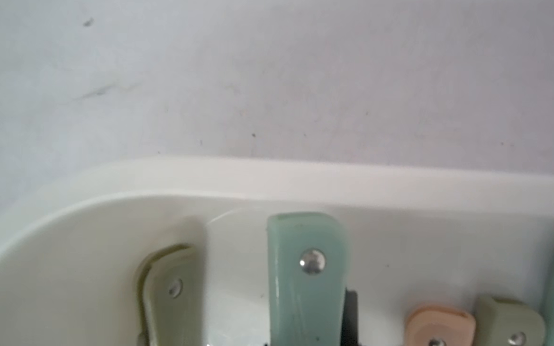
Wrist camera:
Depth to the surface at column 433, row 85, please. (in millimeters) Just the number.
103
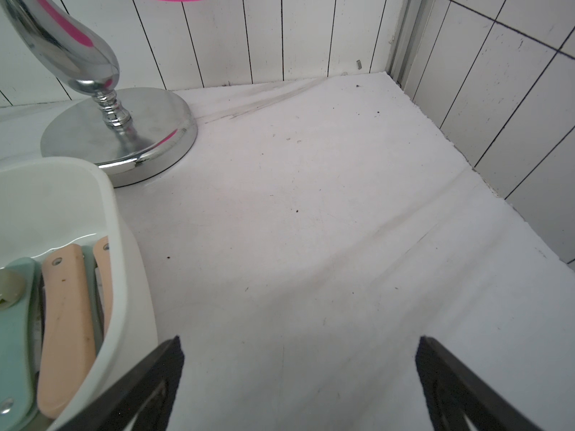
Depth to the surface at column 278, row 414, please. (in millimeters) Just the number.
132
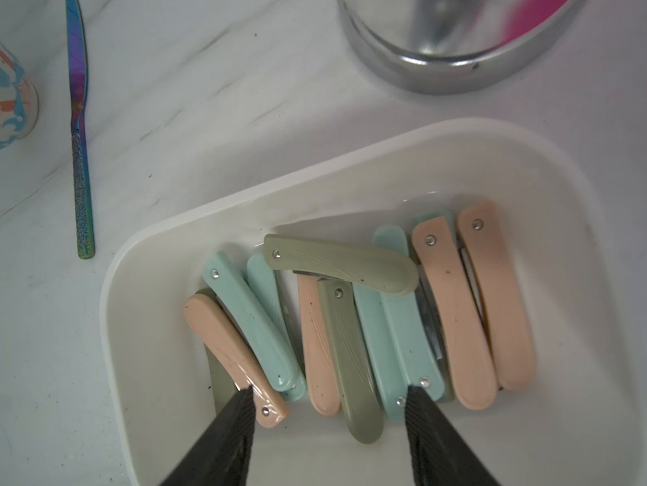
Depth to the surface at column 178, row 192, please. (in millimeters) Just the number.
231
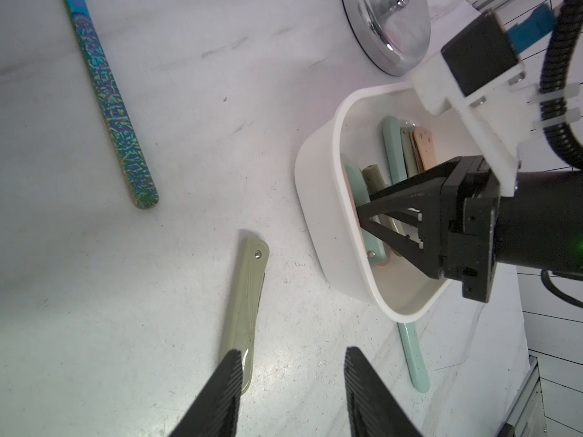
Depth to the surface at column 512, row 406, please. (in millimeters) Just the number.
458
